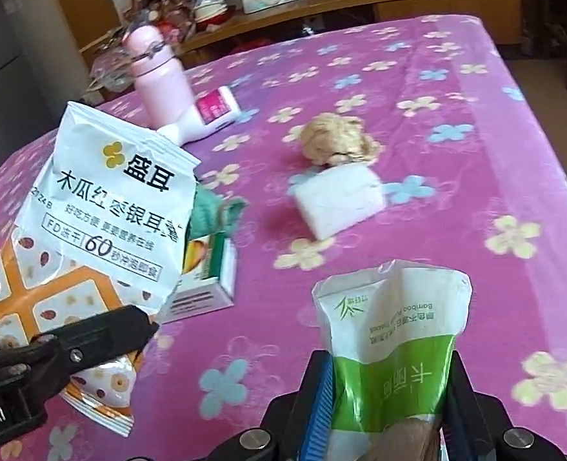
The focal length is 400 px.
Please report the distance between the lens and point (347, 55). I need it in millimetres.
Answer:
590mm.
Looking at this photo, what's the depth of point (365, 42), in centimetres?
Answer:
62cm.
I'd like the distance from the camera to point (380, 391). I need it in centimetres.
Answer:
10cm.
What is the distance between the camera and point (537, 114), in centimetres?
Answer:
105cm.
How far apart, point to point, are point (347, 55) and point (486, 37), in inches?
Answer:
9in.
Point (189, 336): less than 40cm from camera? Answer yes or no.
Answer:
Yes.
